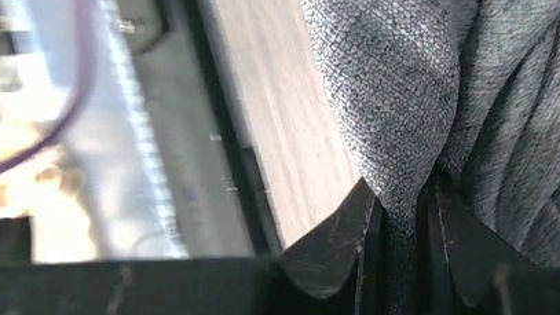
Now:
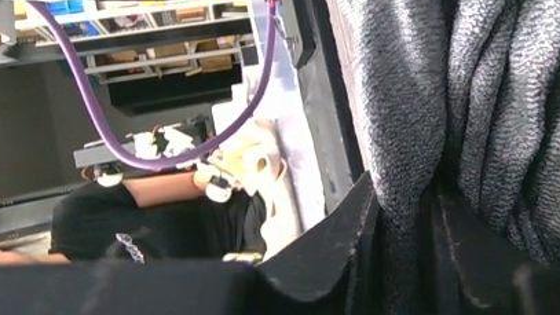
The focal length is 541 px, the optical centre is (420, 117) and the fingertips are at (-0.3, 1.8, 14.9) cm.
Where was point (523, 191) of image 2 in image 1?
out of view
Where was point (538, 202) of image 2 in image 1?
out of view
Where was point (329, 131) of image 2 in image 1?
[189, 129]
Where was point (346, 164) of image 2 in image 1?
[221, 167]
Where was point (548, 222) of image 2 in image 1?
out of view
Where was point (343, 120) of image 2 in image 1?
[220, 116]
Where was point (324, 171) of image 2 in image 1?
[175, 177]
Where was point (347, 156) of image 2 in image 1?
[226, 157]
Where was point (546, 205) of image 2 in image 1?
out of view
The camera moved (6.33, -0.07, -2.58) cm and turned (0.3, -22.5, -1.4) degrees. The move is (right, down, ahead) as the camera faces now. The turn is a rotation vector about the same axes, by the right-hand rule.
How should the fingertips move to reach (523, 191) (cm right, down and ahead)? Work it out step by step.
Same point in image 1: out of view, so can't triangulate
Depth by eye ≈ 13.8 cm
Right of the camera = (x - centre x) * depth / focal length = (523 - 420) * 13.8 / 541 = 2.6 cm
Down from the camera = (y - centre y) * depth / focal length = (191 - 117) * 13.8 / 541 = 1.9 cm
Offset = (right, down, depth) - fingertips = (2.6, 1.9, 13.8) - (-0.3, 1.8, 14.9) = (2.9, 0.1, -1.1) cm
Between the fingers? maybe
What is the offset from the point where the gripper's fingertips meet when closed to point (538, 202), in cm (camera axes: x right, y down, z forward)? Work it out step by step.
Same point in image 1: out of view, so can't triangulate
Depth by eye ≈ 13.3 cm
Right of the camera = (x - centre x) * depth / focal length = (538 - 420) * 13.3 / 541 = 2.9 cm
Down from the camera = (y - centre y) * depth / focal length = (202 - 117) * 13.3 / 541 = 2.1 cm
Offset = (right, down, depth) - fingertips = (2.9, 2.1, 13.3) - (-0.3, 1.8, 14.9) = (3.2, 0.3, -1.6) cm
Between the fingers? maybe
